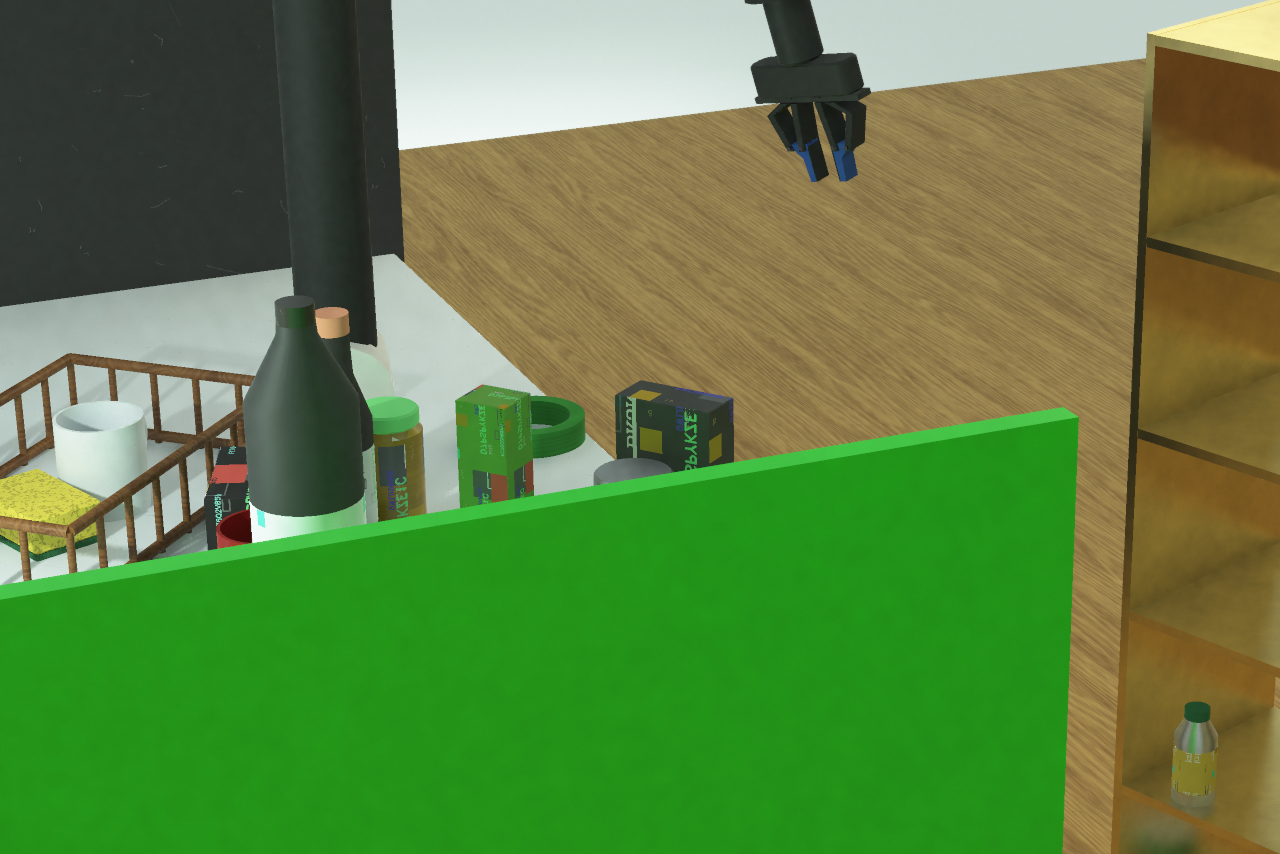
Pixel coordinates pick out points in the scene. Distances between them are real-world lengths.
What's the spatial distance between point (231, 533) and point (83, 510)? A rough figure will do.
0.2 m.
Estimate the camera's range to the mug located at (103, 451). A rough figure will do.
2.6 m.
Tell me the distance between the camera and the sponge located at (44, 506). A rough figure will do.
2.5 m.
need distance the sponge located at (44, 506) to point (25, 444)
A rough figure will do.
0.2 m.
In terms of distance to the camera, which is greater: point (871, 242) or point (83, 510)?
Point (871, 242).
